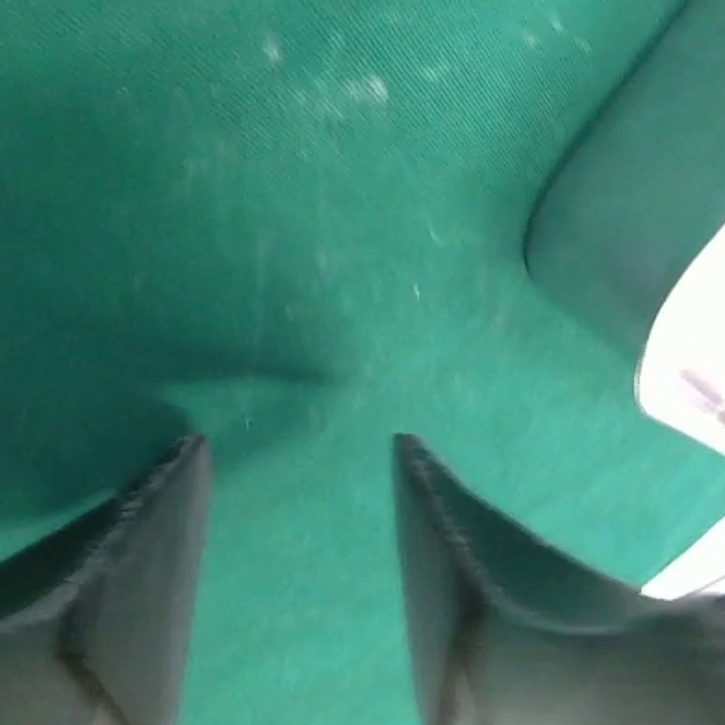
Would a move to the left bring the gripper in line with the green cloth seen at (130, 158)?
yes
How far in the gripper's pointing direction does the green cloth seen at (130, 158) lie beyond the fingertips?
Approx. 11 mm.
